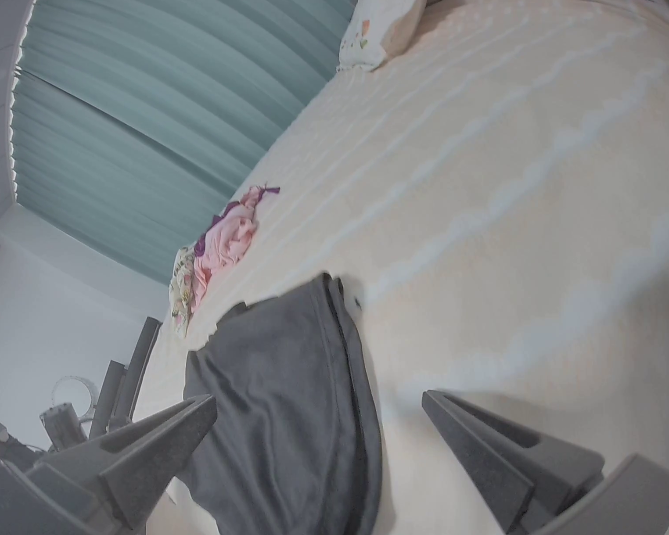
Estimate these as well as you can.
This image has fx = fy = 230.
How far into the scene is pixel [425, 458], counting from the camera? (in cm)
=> 8.0 centimetres
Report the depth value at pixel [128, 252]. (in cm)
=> 195.2 centimetres
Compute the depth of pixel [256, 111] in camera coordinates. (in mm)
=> 1263 millimetres
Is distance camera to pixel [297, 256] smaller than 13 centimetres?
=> no
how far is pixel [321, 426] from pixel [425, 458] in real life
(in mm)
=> 64 millimetres
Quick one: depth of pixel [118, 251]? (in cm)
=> 192.8 centimetres
